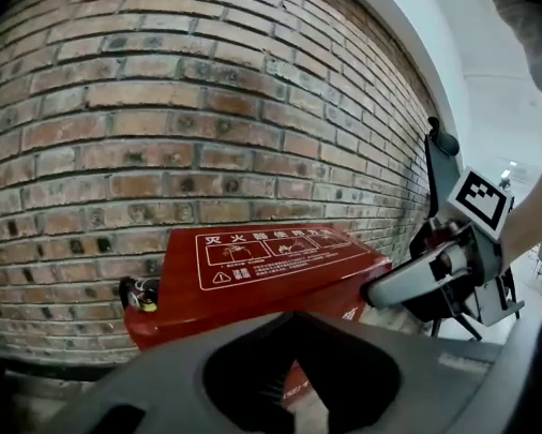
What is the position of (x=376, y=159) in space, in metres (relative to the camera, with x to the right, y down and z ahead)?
(0.421, -0.247, 0.565)

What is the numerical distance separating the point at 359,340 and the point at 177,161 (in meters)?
0.370

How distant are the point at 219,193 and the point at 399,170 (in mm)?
851

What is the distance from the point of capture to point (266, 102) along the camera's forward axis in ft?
1.115

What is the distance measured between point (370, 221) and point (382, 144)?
344mm

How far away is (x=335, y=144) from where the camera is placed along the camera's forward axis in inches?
17.97

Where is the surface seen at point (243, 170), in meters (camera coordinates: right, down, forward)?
(-0.062, -0.104, 0.363)

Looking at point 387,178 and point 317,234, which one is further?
point 387,178

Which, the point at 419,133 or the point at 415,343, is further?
the point at 419,133

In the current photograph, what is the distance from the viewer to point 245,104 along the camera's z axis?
0.323 m

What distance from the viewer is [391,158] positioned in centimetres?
61.5

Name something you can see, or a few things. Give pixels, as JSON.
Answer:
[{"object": "box", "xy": [265, 268]}]

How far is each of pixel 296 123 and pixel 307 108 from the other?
0.061m

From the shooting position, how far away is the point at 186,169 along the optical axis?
1.016 feet

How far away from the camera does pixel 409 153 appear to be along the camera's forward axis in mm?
696

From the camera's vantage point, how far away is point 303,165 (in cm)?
42.7

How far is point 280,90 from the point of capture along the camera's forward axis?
0.343m

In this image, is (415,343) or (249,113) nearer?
(415,343)
